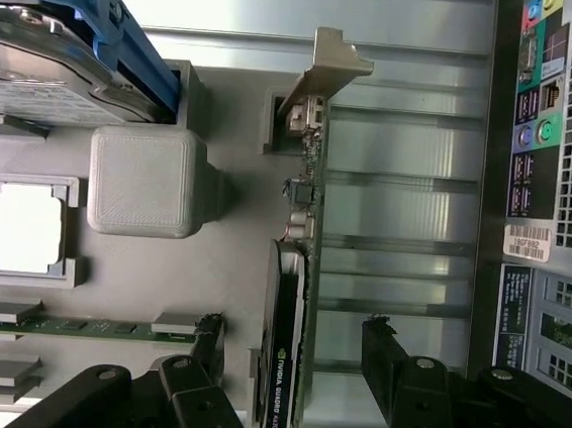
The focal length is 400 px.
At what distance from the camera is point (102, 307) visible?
239mm

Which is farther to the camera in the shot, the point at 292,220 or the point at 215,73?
the point at 215,73

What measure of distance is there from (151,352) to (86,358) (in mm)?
40

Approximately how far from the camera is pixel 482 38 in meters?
0.25

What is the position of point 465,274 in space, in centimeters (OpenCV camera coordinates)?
(11.2, 3.8, 25.3)

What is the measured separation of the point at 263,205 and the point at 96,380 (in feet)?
0.52

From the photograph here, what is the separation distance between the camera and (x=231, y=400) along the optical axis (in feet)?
0.81

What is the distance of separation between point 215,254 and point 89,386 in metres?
0.15

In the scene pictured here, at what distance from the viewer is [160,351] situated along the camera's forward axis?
0.786ft

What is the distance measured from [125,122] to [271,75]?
3.66 inches

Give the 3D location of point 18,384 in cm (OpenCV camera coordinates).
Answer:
(-15.3, 9.7, 22.0)

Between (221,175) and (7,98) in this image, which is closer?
(7,98)

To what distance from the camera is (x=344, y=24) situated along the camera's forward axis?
246mm

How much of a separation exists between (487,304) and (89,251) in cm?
24.1

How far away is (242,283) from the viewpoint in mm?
244

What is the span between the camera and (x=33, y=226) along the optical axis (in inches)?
8.66

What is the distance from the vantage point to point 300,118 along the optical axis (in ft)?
0.60

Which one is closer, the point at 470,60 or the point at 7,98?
the point at 7,98

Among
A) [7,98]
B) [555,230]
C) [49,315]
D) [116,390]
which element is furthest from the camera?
[49,315]

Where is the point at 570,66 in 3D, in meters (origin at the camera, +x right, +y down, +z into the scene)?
(0.137, -0.072, 0.195)

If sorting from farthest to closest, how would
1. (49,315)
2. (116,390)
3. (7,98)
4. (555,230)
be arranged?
(49,315)
(555,230)
(7,98)
(116,390)

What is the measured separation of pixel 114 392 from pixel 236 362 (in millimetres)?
160

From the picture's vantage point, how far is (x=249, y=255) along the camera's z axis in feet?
0.80
